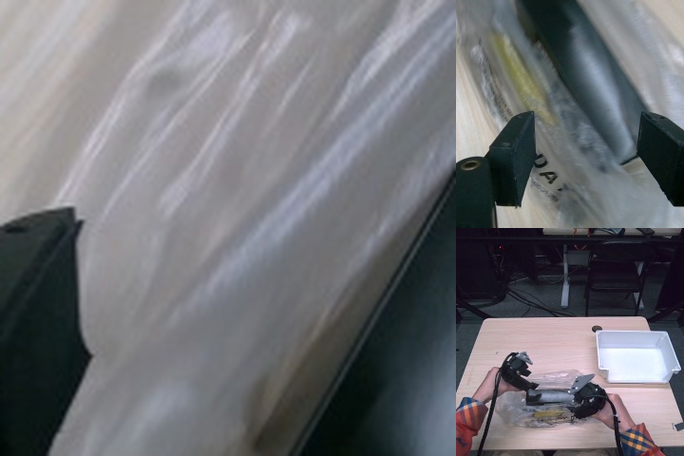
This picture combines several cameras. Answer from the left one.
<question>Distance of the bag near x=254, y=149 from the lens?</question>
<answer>19 centimetres</answer>
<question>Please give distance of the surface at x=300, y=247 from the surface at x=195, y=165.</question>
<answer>4 centimetres</answer>
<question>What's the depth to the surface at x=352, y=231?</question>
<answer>19 centimetres</answer>
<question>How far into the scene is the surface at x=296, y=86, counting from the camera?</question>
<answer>20 centimetres</answer>
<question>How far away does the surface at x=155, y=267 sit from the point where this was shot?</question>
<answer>18 centimetres</answer>
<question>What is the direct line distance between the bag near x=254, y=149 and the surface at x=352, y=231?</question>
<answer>3 centimetres</answer>
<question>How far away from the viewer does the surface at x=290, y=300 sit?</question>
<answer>18 centimetres</answer>
